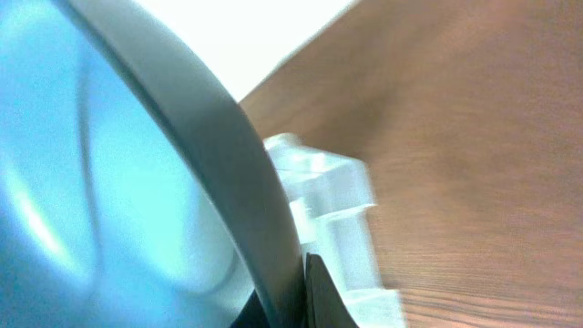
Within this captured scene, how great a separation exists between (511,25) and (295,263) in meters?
0.32

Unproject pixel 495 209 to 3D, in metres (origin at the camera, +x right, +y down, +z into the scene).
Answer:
(0.193, 0.043, 0.274)

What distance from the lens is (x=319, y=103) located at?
466 millimetres

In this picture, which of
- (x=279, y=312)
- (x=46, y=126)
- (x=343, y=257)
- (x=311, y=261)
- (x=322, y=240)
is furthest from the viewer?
(x=322, y=240)

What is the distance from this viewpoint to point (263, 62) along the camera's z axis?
52.7 centimetres

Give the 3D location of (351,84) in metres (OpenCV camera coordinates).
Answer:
(0.088, -0.111, 0.416)

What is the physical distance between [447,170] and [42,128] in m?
0.33

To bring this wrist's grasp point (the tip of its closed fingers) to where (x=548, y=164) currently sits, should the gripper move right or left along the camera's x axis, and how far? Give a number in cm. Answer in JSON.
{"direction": "right", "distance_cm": 21.8}

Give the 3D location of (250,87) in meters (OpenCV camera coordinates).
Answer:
(-0.078, -0.156, 0.609)

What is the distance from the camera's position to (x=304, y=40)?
488 millimetres

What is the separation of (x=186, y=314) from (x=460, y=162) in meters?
0.28

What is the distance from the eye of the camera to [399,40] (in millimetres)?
357

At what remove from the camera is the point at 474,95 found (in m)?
0.29

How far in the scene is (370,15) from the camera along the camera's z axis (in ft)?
1.29

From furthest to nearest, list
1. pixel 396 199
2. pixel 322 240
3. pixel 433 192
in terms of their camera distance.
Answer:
pixel 322 240, pixel 396 199, pixel 433 192

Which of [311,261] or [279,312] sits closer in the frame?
[279,312]

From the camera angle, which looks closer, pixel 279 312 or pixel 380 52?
pixel 279 312

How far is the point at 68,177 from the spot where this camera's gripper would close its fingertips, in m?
0.12

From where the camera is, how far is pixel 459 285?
11.64 inches

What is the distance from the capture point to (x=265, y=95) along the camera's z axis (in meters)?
0.59

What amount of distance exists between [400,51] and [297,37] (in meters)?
0.18

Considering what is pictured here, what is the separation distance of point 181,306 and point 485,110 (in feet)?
1.00

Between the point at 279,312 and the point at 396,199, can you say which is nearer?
the point at 279,312

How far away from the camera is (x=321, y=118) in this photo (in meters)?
0.46

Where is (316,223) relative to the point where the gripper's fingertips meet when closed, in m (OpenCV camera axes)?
(0.043, 0.059, 0.362)

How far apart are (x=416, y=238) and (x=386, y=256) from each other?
4.8 cm

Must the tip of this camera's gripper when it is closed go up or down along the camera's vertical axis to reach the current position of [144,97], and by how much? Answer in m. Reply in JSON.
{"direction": "up", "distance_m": 0.047}
